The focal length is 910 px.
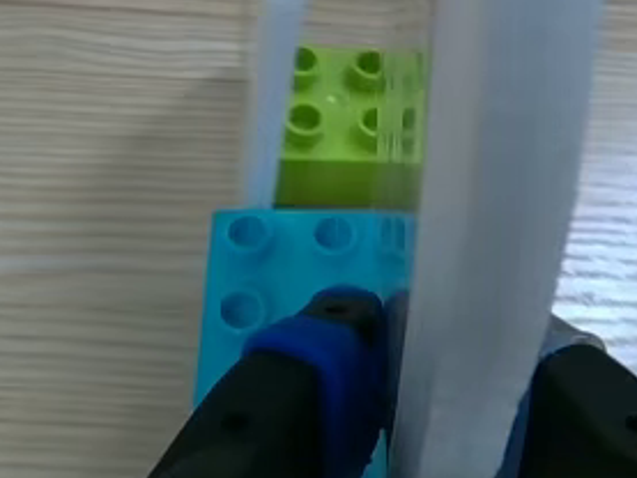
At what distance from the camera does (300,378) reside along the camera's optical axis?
126 millimetres

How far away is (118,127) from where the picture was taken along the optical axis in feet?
0.728

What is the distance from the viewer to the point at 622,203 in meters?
0.223

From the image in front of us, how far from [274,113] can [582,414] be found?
0.103 metres

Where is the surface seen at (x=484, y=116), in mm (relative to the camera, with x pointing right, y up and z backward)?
(14, 11, -79)

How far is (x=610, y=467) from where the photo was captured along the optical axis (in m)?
0.107

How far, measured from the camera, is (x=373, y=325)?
0.485 ft

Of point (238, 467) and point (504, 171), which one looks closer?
point (504, 171)

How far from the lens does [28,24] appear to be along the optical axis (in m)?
0.235

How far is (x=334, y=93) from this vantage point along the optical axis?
0.202m

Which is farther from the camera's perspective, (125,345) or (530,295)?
(125,345)

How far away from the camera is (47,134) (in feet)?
0.720

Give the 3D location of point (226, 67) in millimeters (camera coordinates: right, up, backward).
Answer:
(-23, 43, -233)

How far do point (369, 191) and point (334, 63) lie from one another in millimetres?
31

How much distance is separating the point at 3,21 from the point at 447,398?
0.592 feet

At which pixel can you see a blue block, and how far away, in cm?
(265, 276), 20.9 cm

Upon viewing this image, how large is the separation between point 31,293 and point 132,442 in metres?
0.042

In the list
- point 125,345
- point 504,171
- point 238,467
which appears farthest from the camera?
point 125,345
